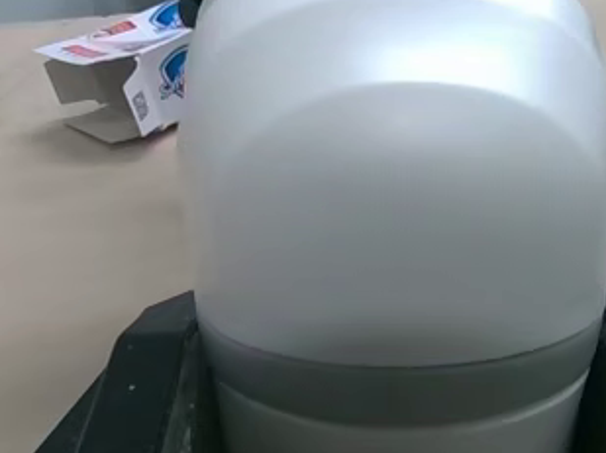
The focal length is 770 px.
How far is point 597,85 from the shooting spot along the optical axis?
0.071m

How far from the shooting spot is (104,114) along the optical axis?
36.2cm

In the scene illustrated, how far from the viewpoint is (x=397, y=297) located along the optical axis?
2.52 inches

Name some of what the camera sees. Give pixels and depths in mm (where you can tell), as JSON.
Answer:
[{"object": "grey band", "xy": [395, 385]}, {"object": "white cardboard soap pack", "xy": [120, 79], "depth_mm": 329}]

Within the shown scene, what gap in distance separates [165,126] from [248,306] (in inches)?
11.45

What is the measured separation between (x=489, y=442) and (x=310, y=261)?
0.024 meters

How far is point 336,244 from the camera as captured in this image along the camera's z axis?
0.064 meters

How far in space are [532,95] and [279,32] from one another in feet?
0.075

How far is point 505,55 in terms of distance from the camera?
6.6 cm

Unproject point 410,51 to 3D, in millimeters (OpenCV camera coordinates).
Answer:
(9, -15, 65)

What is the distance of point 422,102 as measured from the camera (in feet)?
0.208

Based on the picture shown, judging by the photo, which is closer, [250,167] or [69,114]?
[250,167]

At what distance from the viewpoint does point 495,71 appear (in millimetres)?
65

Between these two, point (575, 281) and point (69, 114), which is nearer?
point (575, 281)

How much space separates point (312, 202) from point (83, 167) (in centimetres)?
27.1

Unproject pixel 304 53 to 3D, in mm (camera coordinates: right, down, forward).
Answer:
(0, -15, 67)

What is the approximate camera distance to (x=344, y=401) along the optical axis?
0.221ft
